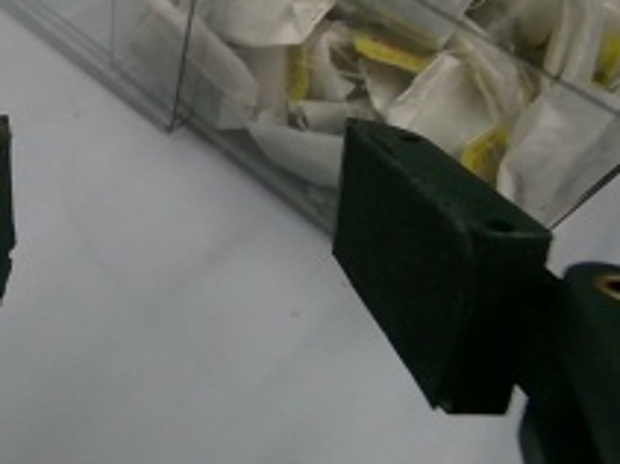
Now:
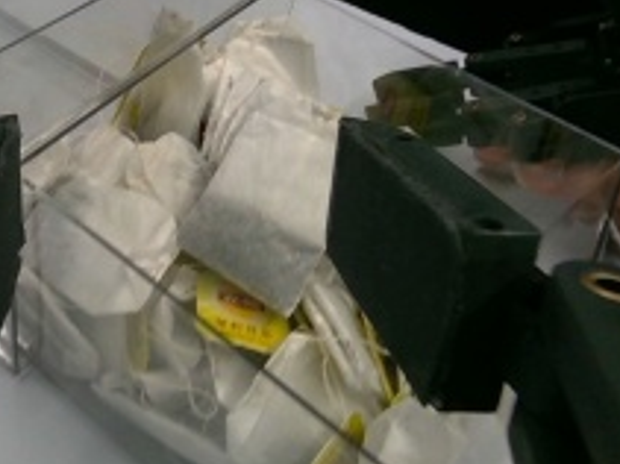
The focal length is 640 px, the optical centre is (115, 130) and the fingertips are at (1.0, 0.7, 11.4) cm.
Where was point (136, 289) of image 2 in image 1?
[299, 24]
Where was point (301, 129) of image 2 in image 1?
out of view
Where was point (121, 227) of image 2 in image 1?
out of view
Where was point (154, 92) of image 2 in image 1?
out of view
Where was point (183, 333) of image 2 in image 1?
[341, 62]
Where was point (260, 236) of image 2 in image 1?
out of view
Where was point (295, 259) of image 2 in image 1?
out of view
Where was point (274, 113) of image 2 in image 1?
out of view
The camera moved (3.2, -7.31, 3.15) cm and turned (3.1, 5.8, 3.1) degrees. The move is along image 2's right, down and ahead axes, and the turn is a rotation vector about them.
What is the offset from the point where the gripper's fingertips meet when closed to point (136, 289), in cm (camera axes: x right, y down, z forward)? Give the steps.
In image 1: (299, 24)
Lens distortion: small
Without the rotation = (299, 24) rotated by (-3.1, -5.8, -3.1) degrees = (225, 54)
Shift in y = 54 - 289 = -235 px
Pixels from centre = 54 - 130 = -76 px
Depth = (focal length · move down - pixels from centre · move ahead) / shift = (640 · (-7.31) - (-76) · 3.15) / (-235) = (-4678.4 - (-239.4)) / (-235) = -4439 / (-235) = 18.9 cm
Right of the camera = (x - centre x) · depth / focal length = (136 - 115) · 18.9 / 640 = 0.6 cm
Down from the camera = (y - centre y) · depth / focal length = (289 - 130) · 18.9 / 640 = 4.7 cm
Offset = (right, down, depth) - fingertips = (0.6, 4.7, 18.9) - (1.0, 0.7, 11.4) = (-0.4, 4.0, 7.5) cm
Between the fingers? no
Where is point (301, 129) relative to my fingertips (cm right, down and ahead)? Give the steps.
In image 1: out of view, so can't triangulate
Depth by eye ≈ 19.1 cm
Right of the camera = (x - centre x) · depth / focal length = (301 - 115) · 19.1 / 640 = 5.6 cm
Down from the camera = (y - centre y) · depth / focal length = (129 - 130) · 19.1 / 640 = 0.0 cm
Offset = (right, down, depth) - fingertips = (5.6, 0.0, 19.1) - (1.0, 0.7, 11.4) = (4.6, -0.7, 7.7) cm
Between the fingers? no
